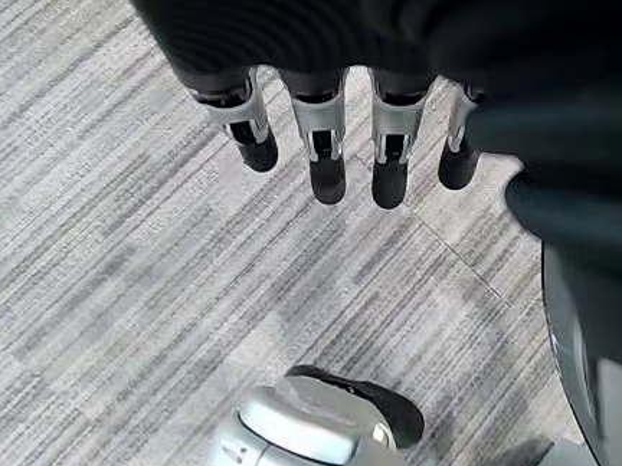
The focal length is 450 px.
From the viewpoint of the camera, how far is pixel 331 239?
1.773ft

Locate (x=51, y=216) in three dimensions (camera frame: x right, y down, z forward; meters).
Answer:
(-0.271, -0.016, 0.520)

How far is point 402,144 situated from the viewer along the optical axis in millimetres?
146

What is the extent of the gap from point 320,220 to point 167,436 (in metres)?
0.289

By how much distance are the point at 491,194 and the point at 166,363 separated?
0.441 m

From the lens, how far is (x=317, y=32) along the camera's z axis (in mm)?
71

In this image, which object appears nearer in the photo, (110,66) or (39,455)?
(39,455)

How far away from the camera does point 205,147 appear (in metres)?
0.539

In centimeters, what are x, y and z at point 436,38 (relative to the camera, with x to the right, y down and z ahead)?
(1.5, -2.3, 5.3)

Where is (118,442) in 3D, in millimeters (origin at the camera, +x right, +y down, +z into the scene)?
(-200, 222, 497)

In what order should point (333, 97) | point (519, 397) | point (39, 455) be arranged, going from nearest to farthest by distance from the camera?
point (333, 97) < point (39, 455) < point (519, 397)

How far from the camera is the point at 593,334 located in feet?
0.198

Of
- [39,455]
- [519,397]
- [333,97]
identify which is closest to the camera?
[333,97]

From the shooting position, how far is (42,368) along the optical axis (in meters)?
0.501

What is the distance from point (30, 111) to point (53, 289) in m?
0.192

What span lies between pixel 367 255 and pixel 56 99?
37.9 centimetres

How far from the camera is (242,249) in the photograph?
52.9 cm

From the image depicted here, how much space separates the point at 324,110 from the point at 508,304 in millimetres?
508

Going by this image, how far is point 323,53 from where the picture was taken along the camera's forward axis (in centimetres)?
7.5

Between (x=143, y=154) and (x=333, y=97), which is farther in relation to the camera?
(x=143, y=154)

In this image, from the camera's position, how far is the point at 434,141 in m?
0.567

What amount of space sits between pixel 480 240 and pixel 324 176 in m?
0.435
